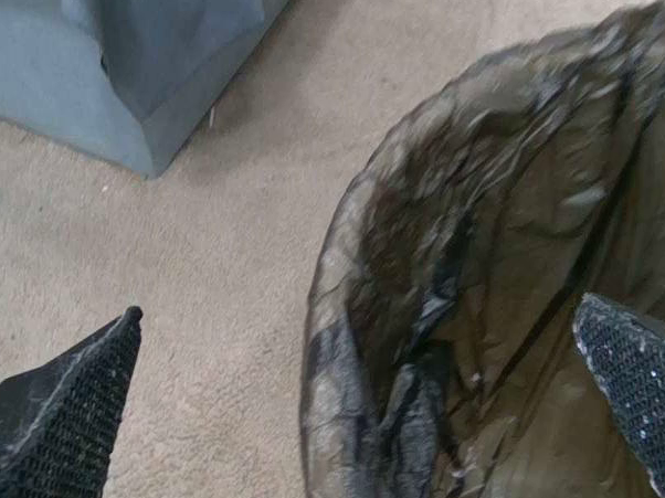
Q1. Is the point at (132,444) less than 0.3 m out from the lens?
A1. No.

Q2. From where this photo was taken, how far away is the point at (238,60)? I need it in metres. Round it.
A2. Approximately 0.62 m.

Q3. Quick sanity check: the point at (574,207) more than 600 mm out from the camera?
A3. No.

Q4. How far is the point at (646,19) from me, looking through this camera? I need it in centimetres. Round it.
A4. Approximately 22 cm.

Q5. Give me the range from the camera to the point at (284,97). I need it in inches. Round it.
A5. Approximately 24 in.

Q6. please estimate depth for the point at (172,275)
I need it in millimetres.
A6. Approximately 492 mm.

